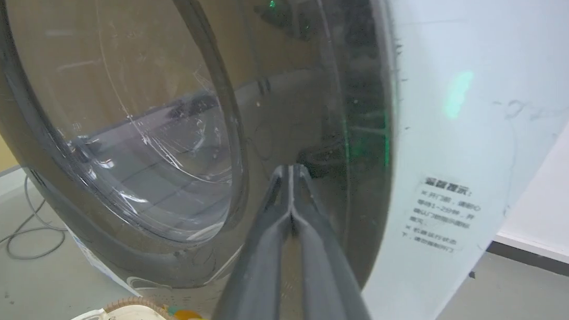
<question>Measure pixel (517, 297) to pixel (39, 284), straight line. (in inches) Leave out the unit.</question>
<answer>44.8</answer>
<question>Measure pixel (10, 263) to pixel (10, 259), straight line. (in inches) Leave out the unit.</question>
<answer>0.5</answer>
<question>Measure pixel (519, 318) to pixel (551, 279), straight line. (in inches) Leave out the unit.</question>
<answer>7.8</answer>
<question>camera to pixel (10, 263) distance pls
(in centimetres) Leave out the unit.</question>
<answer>59.2</answer>
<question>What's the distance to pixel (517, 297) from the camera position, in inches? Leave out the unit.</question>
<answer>23.4</answer>
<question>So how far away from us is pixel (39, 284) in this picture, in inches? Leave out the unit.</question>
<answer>21.9</answer>
